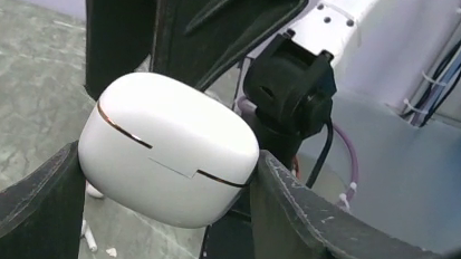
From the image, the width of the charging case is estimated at 49 millimetres.
